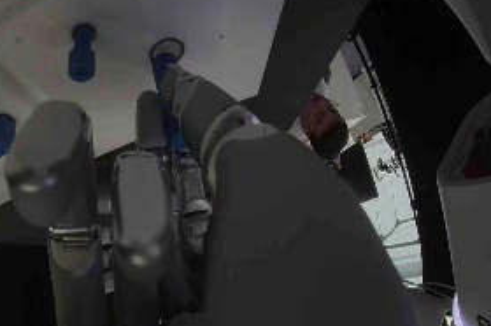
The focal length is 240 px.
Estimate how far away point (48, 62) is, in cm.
10.0
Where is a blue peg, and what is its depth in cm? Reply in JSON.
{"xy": [85, 53], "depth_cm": 9.1}
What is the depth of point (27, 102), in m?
0.114
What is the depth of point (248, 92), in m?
0.238
